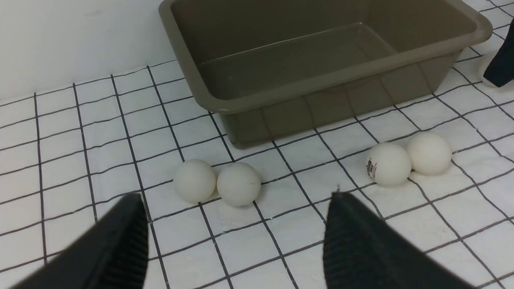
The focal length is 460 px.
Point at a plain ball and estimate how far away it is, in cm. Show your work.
Pixel: (238, 180)
Opposite edges: (227, 167), (251, 203)
Apparent size = √((251 - 227)² + (203 - 167)²) = 43 px
Actual size ≈ 3.9 cm
Distance from the camera = focal length × actual size / apparent size = 460 × 3.9 / 43 = 41.7 cm
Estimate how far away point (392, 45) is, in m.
0.58
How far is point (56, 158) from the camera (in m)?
0.51
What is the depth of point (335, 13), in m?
0.62
